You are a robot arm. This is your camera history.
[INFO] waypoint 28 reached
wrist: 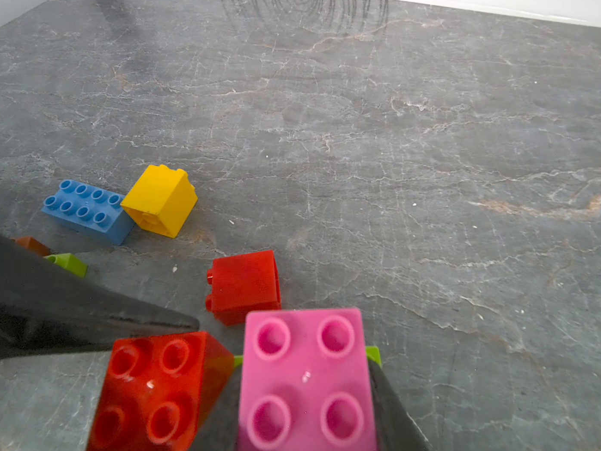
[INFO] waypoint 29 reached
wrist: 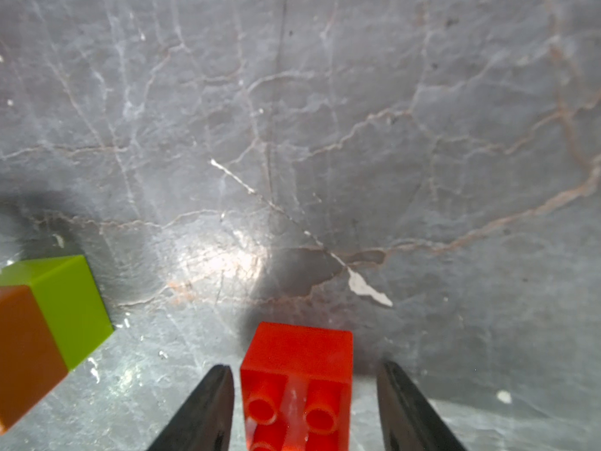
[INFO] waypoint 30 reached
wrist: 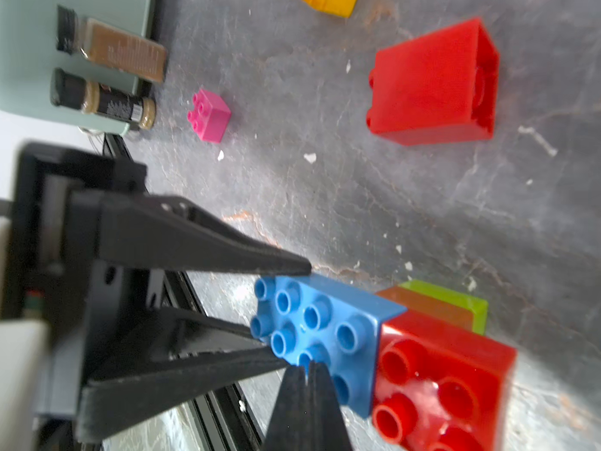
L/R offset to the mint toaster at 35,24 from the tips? 0.290 m to the left
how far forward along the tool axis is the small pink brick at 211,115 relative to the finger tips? 0.193 m
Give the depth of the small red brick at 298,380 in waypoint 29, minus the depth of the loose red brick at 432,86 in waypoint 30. -0.021 m
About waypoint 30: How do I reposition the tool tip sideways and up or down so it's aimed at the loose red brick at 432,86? 0.045 m to the right; 0.080 m up
